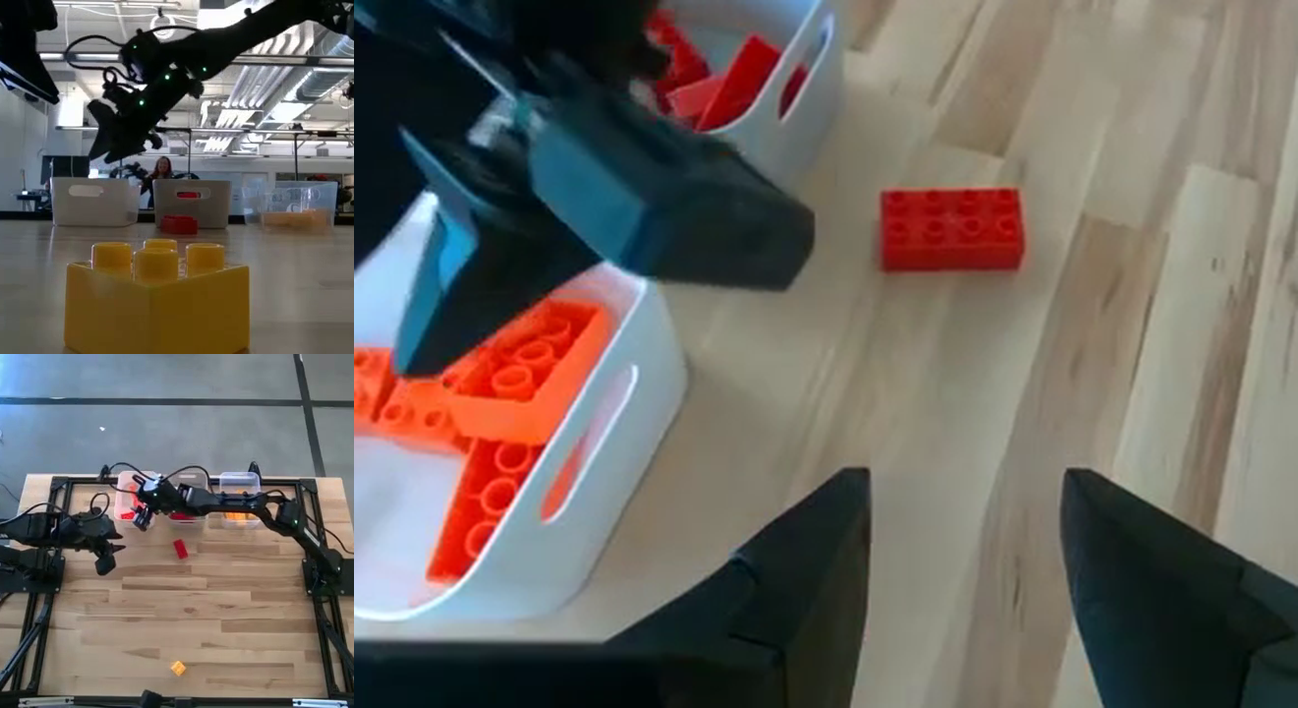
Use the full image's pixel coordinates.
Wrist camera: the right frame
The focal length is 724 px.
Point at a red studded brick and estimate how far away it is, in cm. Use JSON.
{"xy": [951, 230], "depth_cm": 31.7}
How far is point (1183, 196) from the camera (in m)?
0.35
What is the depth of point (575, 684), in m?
0.04
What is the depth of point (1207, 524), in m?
0.28
